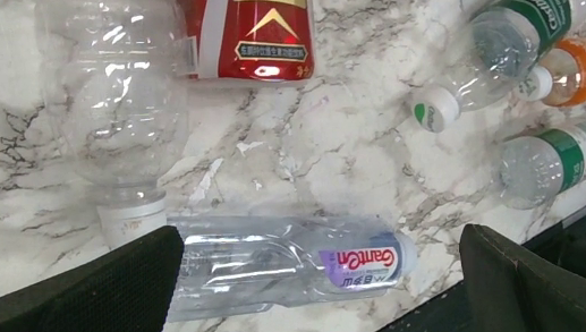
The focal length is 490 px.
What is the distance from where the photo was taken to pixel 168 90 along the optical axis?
287 mm

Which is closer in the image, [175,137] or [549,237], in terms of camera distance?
[175,137]

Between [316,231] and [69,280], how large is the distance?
0.244 metres

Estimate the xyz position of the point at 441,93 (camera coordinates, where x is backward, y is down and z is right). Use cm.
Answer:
(-34.7, -5.2, 10.8)

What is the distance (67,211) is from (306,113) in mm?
156

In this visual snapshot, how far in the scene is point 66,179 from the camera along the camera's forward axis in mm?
265

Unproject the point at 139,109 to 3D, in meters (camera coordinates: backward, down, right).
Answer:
(-0.280, -0.031, -0.083)

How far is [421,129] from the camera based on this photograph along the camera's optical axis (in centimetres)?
39.8

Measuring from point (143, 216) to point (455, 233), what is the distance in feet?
0.972

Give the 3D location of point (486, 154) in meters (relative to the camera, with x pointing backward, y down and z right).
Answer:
(-0.449, -0.011, 0.184)

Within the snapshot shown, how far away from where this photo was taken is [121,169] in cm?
27.8

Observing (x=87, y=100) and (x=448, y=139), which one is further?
(x=448, y=139)

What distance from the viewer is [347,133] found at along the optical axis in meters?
0.358

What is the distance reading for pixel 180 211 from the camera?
0.299 metres

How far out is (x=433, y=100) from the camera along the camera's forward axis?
34.6 cm

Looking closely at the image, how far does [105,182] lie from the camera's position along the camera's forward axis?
27.5 cm

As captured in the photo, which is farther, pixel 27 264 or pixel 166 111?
pixel 166 111

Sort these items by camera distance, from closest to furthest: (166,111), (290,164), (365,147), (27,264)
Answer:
(27,264) < (166,111) < (290,164) < (365,147)

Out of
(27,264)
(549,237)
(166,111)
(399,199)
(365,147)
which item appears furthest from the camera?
(549,237)

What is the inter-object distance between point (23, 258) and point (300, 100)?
0.601 feet

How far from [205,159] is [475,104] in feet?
0.681

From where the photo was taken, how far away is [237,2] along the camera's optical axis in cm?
23.4
